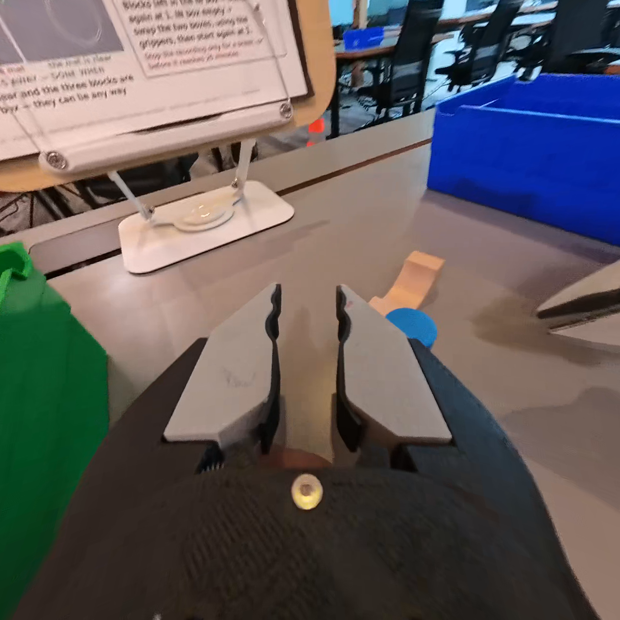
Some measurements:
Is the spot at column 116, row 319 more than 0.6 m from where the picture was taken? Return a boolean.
false
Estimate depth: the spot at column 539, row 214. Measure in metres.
0.301 m
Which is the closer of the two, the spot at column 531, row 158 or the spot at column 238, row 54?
the spot at column 238, row 54
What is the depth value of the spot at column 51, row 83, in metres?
0.185 m
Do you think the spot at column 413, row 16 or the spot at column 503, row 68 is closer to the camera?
the spot at column 413, row 16
